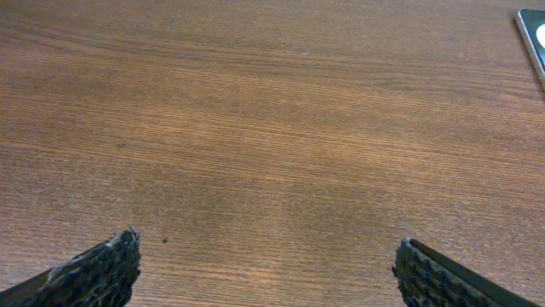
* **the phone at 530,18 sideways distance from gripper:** right 0.28 metres
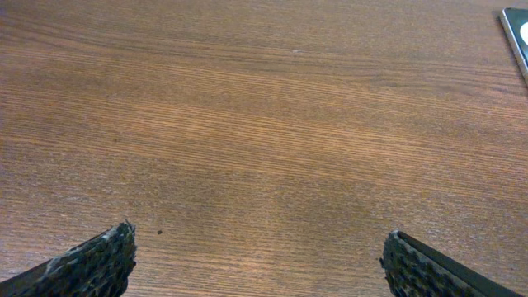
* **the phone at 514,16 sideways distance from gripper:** right 0.28 metres
